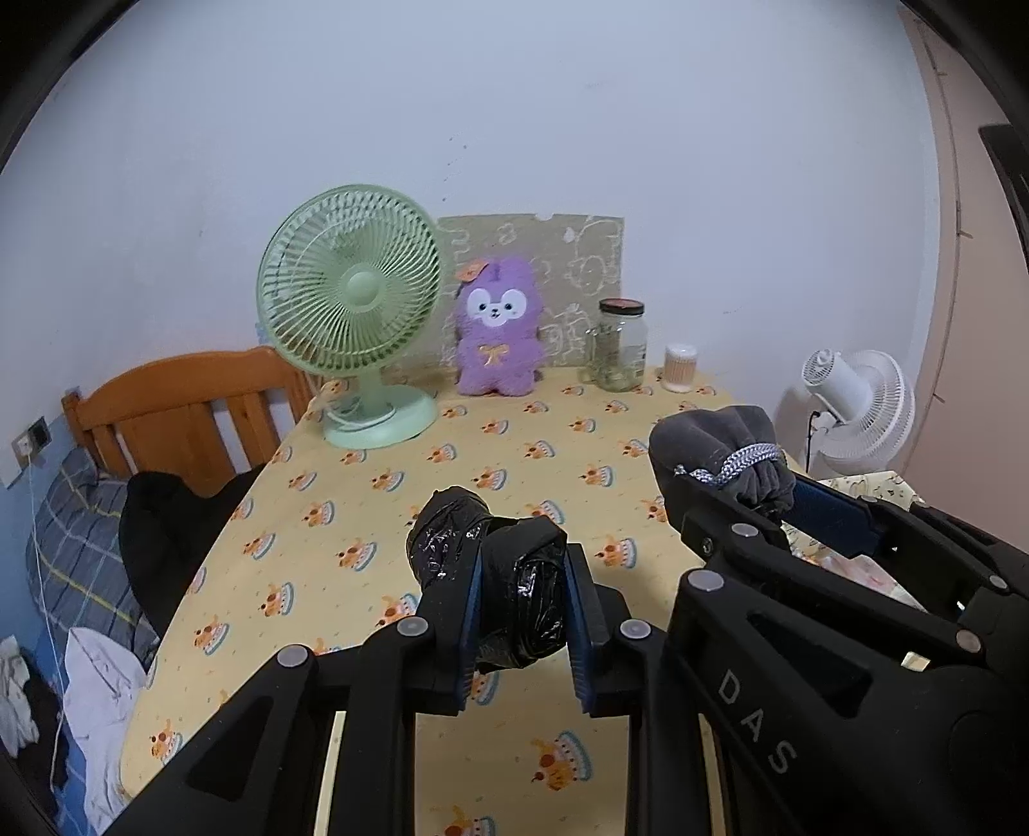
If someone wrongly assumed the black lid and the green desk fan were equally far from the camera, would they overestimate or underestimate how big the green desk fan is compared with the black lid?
Overestimate
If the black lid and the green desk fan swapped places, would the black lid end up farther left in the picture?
Yes
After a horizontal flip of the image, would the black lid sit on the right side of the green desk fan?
No
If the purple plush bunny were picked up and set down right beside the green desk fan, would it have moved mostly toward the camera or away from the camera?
Toward the camera
